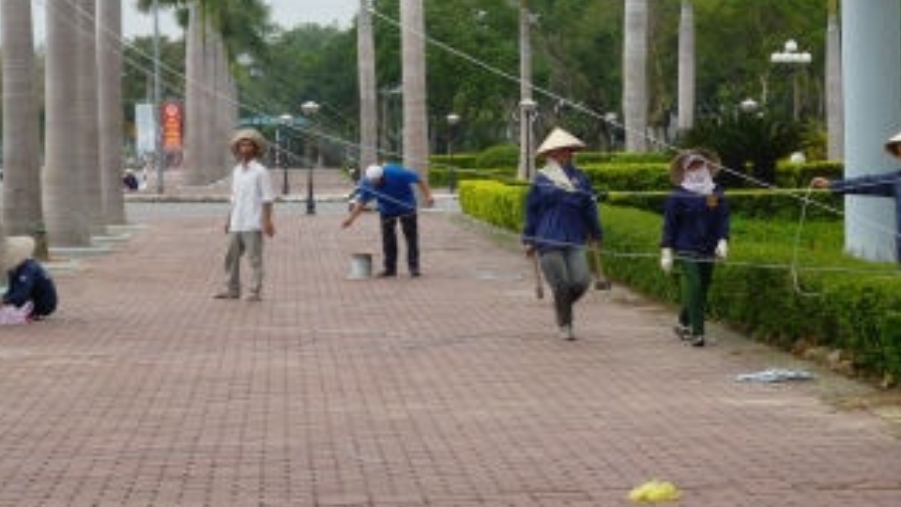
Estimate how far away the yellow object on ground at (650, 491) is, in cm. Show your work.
Edge pixels: (628, 492), (680, 492)
True size ≈ 21.1 cm
Size in the image = 680 − 628 = 52 px
Focal length ≈ 2350 px
Depth = focal length × true size / size in the image = 2350 × 21.1 / 52 = 953.6 cm
